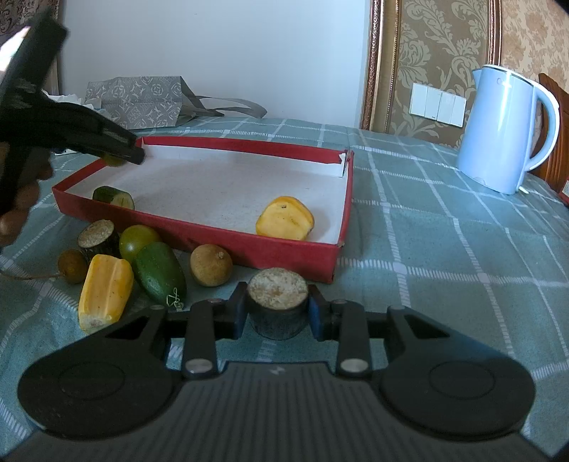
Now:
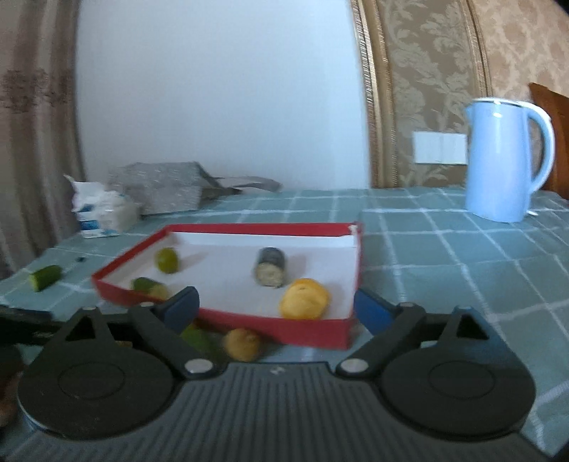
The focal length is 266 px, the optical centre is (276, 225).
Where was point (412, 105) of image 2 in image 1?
[416, 57]
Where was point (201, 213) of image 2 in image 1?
[180, 130]
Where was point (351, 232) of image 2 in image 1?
[341, 160]
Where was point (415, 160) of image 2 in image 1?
[410, 111]
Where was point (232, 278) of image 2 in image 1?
[205, 193]
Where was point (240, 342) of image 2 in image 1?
[209, 260]
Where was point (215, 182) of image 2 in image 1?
[198, 102]
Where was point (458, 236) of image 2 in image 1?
[449, 190]
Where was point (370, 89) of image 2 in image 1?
[376, 31]
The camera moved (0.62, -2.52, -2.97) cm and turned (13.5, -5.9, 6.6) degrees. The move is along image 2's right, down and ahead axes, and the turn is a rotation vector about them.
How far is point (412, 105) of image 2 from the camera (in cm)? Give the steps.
Same point in image 1: (416, 57)
Lens distortion: too large to triangulate
Depth ≈ 61.1 cm
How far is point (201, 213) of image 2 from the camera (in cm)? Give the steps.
Same point in image 1: (180, 130)
Lens distortion: too large to triangulate
Depth ≈ 59.7 cm
